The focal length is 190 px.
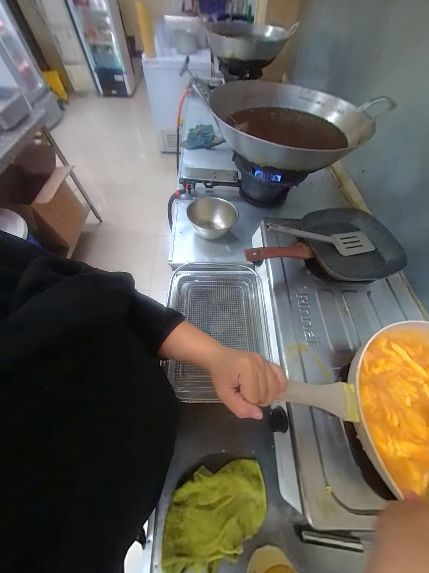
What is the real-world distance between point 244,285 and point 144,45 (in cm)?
213.4

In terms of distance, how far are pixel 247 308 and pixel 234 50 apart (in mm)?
1390

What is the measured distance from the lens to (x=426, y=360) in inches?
14.47

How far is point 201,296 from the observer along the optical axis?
0.62 m

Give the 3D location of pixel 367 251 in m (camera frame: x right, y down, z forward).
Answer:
(0.419, -0.096, 0.514)

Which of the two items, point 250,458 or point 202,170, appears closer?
point 250,458

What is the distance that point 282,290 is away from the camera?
0.49 metres

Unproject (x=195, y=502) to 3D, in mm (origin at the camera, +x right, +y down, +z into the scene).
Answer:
(-35, 404, 352)

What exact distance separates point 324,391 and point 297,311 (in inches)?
8.13

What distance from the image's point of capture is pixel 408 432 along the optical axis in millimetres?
291

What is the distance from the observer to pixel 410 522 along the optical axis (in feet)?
0.45

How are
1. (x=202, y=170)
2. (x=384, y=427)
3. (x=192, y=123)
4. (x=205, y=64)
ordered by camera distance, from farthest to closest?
(x=205, y=64), (x=192, y=123), (x=202, y=170), (x=384, y=427)

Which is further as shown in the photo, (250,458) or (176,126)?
(176,126)

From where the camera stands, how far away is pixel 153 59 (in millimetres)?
1614

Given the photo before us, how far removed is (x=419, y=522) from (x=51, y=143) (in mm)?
1985

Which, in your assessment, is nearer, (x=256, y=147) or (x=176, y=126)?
(x=256, y=147)

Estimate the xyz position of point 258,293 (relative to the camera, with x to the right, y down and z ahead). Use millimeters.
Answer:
(138, 23, 591)

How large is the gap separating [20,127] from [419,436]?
1.81 m

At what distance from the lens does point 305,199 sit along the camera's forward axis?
1084mm

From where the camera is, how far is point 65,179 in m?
1.33

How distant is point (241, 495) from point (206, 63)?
102.02 inches

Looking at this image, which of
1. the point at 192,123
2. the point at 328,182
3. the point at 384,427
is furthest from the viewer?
the point at 192,123

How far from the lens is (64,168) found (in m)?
1.28
